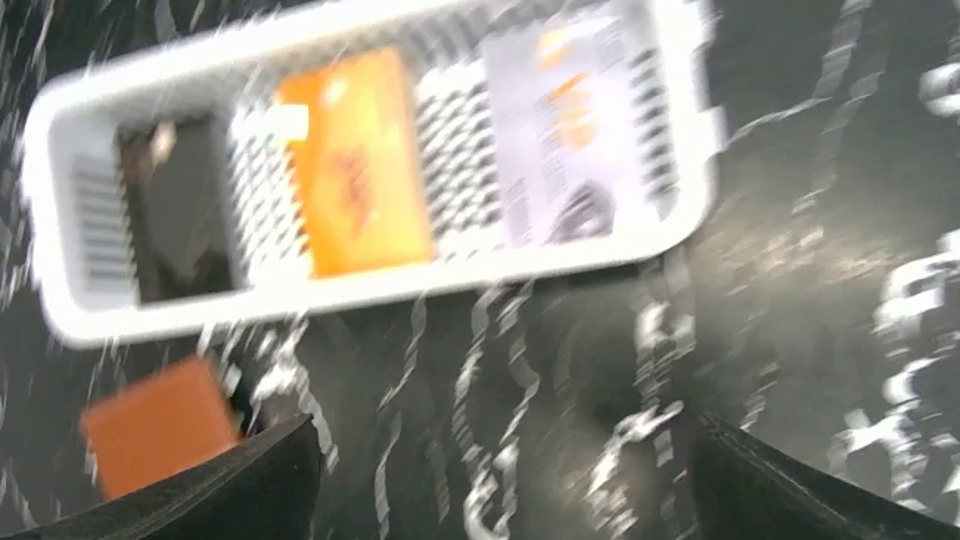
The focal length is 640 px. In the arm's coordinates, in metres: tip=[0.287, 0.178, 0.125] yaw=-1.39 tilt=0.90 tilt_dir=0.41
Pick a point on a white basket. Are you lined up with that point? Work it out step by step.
White basket: pixel (216, 71)
Going straight down, the gripper lands at: (577, 389)
Error right in the picture ≈ -0.139 m
Error up in the picture ≈ 0.129 m
Picture right, in the arm's axes = (cos(yaw), sin(yaw)) = (cos(-1.39), sin(-1.39)) = (0.180, -0.984)
Picture up, in the arm's axes = (-sin(yaw), cos(yaw)) = (0.984, 0.180)
Move = error right * picture right + error up * picture up = -0.139 * (0.180, -0.984) + 0.129 * (0.984, 0.180) = (0.102, 0.160) m
Goal = tip + move = (0.287, 0.178) + (0.102, 0.160) = (0.389, 0.338) m
Length of the move = sqrt(0.102^2 + 0.160^2) = 0.190 m
Lined up (within 0.02 m)? 0.190 >= 0.02, so no
